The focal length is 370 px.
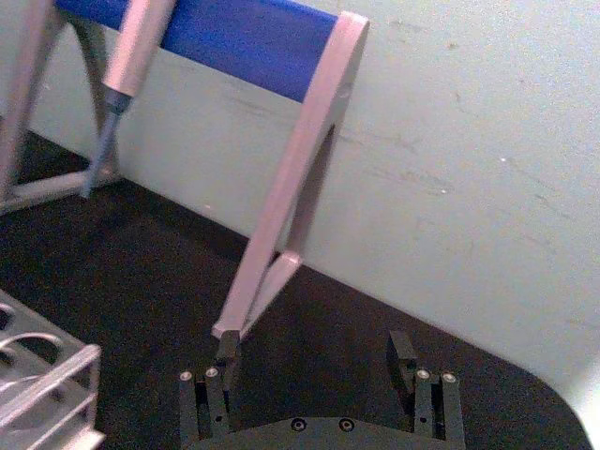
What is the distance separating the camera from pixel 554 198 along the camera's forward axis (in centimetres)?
35.8

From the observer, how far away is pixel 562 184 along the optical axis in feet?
1.15

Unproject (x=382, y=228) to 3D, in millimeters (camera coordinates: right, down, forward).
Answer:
(97, 4, 426)

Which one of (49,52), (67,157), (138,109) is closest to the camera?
(49,52)

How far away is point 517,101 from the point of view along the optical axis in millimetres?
341

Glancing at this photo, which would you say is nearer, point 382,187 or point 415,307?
point 382,187

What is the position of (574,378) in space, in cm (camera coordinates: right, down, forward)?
(31.1, 17.2, 41.2)

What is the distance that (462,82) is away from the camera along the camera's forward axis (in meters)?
0.35

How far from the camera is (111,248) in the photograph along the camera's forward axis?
379 millimetres

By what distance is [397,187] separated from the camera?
405 mm

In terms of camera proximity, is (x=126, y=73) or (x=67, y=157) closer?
(x=126, y=73)

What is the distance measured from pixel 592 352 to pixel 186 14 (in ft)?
1.72

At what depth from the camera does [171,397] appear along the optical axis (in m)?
0.26

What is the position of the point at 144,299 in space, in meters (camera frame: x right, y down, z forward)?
(-0.138, 0.067, 0.333)

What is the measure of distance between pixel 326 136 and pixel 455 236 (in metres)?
0.19

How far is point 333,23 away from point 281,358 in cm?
27.3

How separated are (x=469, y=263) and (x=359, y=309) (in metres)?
0.13

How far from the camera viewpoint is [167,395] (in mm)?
262

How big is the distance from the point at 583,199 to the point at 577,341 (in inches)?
6.37

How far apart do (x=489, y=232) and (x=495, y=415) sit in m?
0.18

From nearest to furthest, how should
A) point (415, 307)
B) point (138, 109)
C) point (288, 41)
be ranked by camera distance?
point (288, 41)
point (415, 307)
point (138, 109)

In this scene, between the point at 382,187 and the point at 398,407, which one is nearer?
the point at 398,407

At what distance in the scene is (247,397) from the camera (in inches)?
11.06
